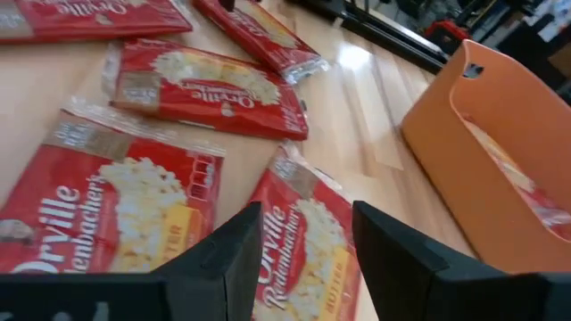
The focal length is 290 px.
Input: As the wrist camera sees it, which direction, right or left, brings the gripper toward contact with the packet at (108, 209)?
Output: left
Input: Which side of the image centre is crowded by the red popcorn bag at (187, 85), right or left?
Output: left
